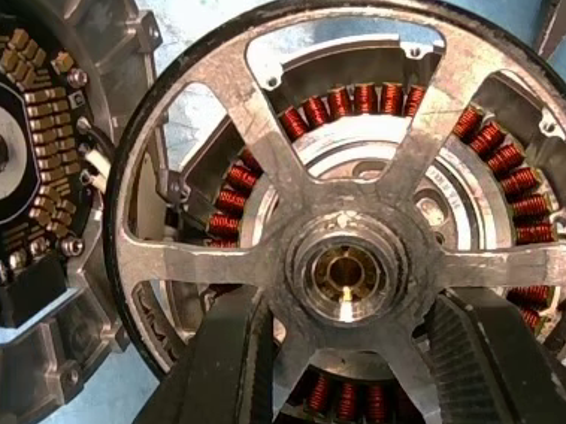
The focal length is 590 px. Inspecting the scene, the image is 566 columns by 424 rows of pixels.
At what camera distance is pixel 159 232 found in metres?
0.110

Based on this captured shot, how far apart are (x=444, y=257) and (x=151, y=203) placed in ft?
0.176

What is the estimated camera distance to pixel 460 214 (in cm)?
11.3

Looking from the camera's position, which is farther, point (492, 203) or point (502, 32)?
point (492, 203)

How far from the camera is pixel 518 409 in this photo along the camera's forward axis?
0.213ft

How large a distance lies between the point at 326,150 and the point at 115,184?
0.041m

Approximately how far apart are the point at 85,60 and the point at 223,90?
3.8 centimetres

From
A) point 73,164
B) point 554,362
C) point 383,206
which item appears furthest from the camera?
point 73,164

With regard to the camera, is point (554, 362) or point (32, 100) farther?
point (32, 100)

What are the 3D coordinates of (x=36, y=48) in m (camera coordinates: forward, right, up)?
(0.107, -0.045, 0.030)

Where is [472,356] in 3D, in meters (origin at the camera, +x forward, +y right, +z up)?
(0.074, 0.024, -0.018)

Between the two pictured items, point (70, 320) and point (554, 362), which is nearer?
point (554, 362)

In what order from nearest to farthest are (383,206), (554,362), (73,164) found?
1. (554,362)
2. (383,206)
3. (73,164)

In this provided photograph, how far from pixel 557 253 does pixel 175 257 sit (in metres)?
0.061

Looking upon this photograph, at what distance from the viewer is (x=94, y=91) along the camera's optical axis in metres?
0.117

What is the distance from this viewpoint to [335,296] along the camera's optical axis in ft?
0.307

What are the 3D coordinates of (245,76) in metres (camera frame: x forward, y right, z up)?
(0.091, -0.006, 0.021)

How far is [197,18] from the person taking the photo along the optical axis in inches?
7.38

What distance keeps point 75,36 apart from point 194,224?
0.042 meters

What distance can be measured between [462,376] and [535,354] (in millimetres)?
10

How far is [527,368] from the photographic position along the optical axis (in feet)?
0.228

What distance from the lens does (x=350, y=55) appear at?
11.9 cm

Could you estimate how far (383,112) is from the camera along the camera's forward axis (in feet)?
0.387
